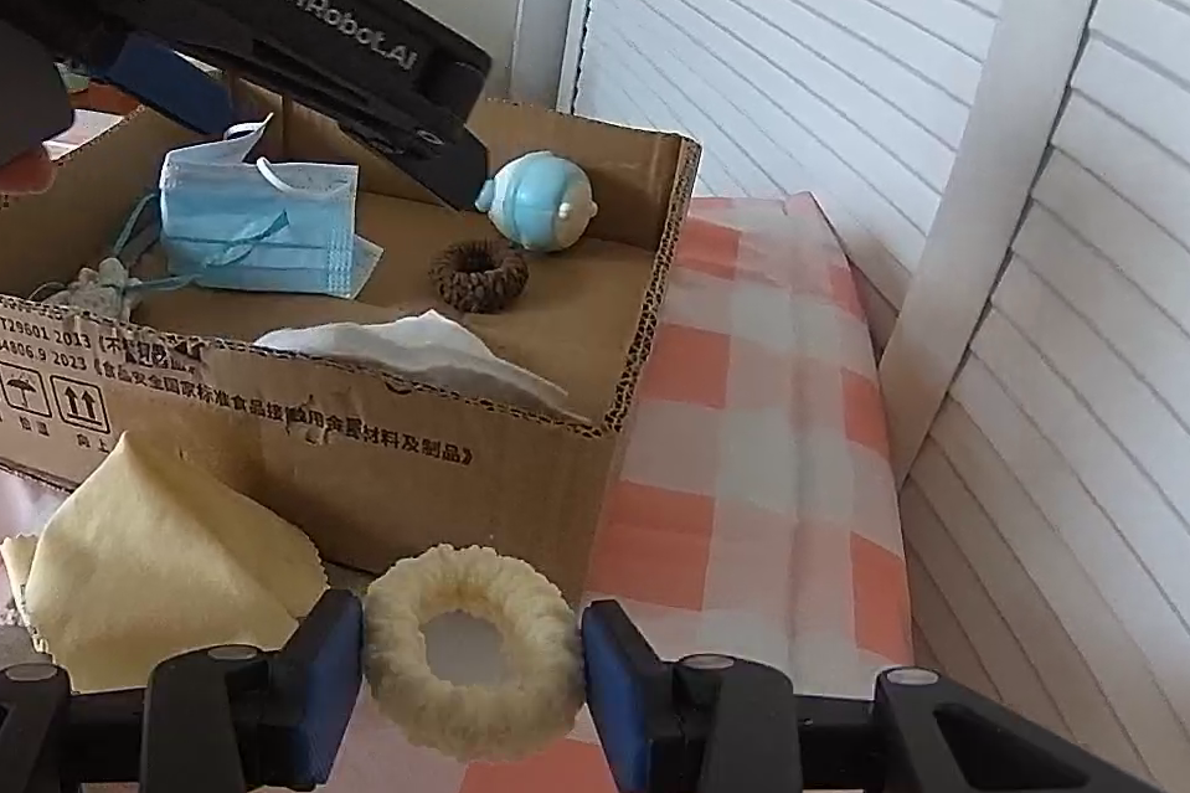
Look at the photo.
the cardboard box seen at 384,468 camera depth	10.1 inches
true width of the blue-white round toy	1.9 inches
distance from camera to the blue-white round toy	16.4 inches
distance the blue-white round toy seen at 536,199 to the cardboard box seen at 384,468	8.0 inches
